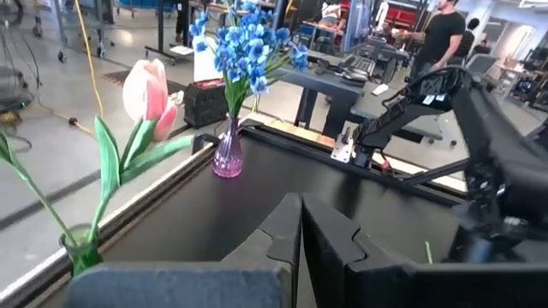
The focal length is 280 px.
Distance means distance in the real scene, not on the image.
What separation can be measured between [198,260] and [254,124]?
0.523 metres

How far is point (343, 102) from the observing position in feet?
3.607

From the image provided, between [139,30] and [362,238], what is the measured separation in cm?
631.0

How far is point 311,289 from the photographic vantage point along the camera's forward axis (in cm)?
43.7

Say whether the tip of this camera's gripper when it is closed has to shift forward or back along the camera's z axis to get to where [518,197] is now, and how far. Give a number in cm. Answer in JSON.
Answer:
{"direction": "forward", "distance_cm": 16.0}

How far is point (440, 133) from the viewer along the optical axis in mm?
1062

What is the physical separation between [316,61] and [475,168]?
3.377 feet

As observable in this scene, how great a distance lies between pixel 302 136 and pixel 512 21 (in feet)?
18.912

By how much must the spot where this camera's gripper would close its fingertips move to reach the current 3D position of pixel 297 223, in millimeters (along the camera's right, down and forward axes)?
(-4, 0, -33)

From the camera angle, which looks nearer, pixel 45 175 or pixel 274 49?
pixel 274 49

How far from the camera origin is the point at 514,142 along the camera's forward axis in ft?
1.022

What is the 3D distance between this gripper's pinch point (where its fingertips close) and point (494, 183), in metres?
0.282

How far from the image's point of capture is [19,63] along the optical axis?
2.995 meters

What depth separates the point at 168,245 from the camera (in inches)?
17.84

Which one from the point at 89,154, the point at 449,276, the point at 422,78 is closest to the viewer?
the point at 449,276

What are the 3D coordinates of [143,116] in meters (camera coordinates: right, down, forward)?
(-0.099, -0.030, 0.206)

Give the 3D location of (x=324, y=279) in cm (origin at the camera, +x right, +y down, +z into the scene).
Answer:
(1.3, 3.3, 7.5)

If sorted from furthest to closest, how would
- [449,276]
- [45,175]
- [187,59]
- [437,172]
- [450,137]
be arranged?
[187,59]
[450,137]
[45,175]
[437,172]
[449,276]

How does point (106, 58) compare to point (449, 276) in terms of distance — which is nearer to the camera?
point (449, 276)

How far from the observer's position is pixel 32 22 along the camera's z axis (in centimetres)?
394.0

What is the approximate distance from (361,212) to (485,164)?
347mm

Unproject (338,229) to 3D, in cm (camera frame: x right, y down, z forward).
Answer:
(1.6, 1.9, 7.3)

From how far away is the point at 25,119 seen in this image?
218.5cm

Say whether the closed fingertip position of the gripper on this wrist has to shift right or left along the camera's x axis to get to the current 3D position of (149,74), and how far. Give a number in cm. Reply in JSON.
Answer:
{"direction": "left", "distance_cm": 9.8}

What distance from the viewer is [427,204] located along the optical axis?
2.359 feet

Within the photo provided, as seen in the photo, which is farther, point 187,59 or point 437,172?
point 187,59

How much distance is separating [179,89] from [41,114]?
54.29 inches
